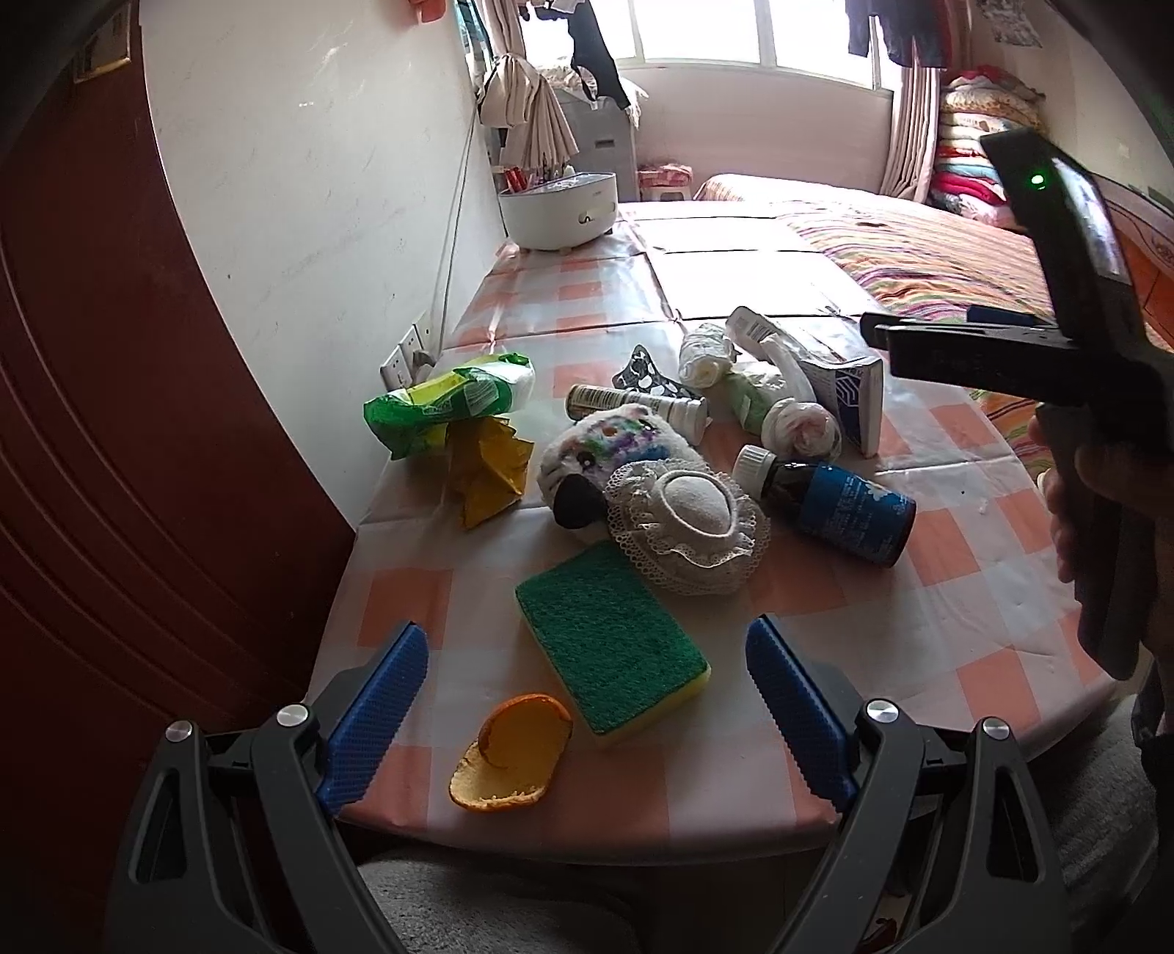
1. I'd like to know the width of the green sponge. Round it.
I'd say 6cm.
2. When you look at this photo, can you tell me which of the two, the green packet or the green sponge, is positioned farther away from the camera that took it?
The green packet is further away.
